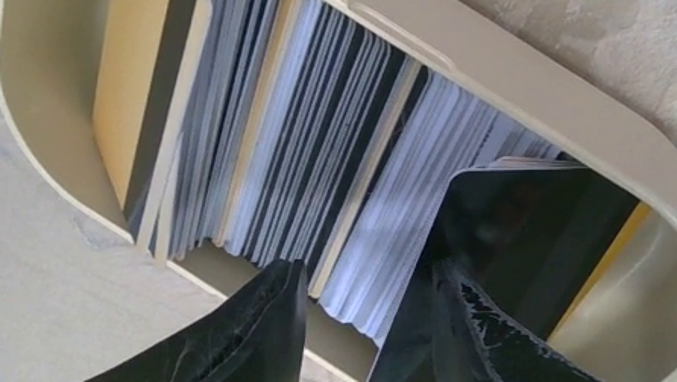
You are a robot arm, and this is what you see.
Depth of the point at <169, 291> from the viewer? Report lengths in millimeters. 276mm
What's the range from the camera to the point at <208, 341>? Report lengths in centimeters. 9.5cm
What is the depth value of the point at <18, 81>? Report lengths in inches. 7.3in
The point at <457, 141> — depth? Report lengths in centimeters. 14.2cm
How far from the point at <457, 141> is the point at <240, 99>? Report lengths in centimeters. 5.2cm
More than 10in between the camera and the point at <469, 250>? no
